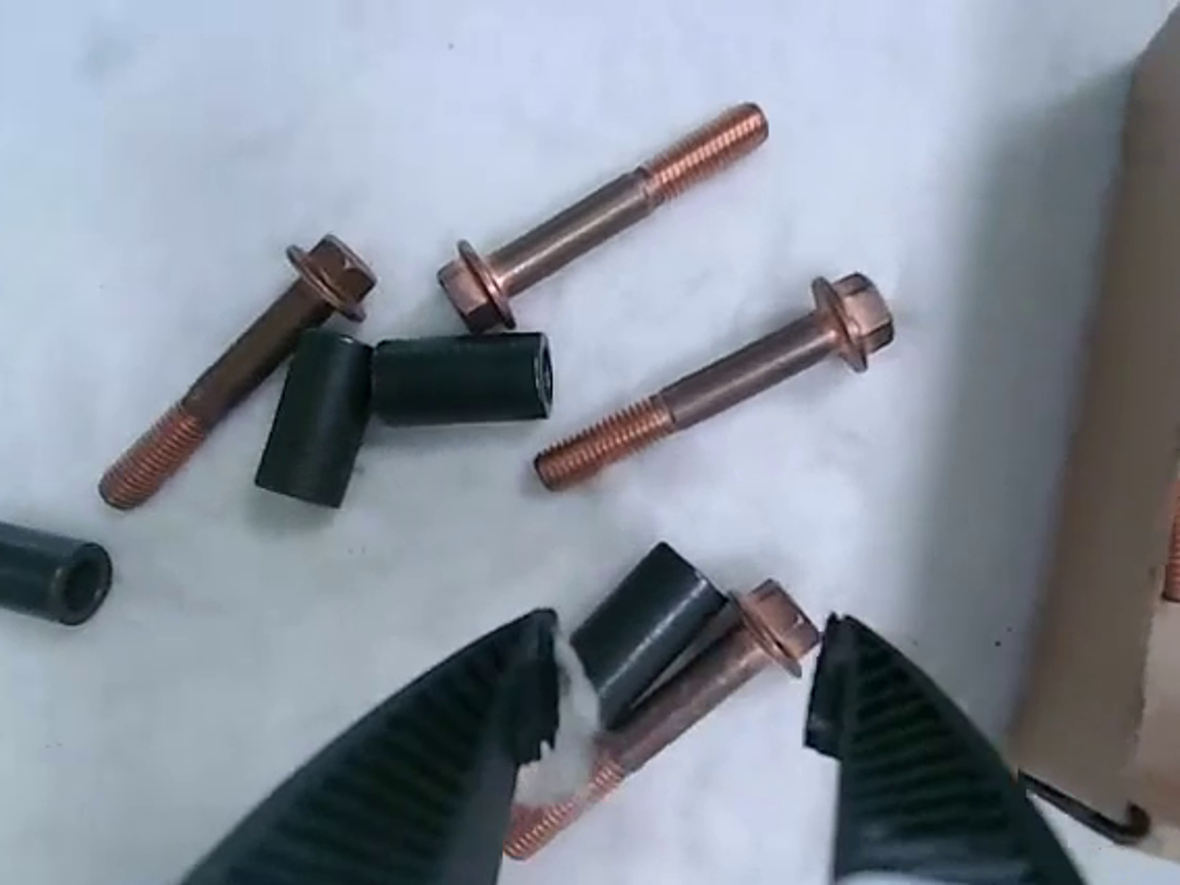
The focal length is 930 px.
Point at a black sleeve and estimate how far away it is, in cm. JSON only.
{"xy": [651, 615], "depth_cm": 17.1}
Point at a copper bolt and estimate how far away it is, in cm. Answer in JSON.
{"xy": [667, 705], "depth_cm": 17.4}
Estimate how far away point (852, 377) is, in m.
0.18
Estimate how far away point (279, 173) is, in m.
0.20
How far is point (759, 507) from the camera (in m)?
0.18
